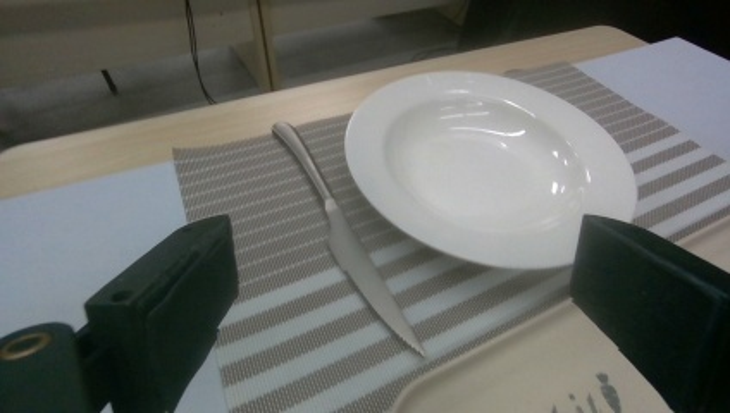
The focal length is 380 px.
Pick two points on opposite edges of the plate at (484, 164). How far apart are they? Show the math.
True size ~ 20.4 cm
Opposite edges: (350, 123), (631, 217)
Apparent size = sqrt((631 - 350)**2 + (217 - 123)**2) = 296 px
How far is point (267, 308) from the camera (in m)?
0.224
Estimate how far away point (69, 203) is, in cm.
26.8
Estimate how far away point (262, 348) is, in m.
0.209
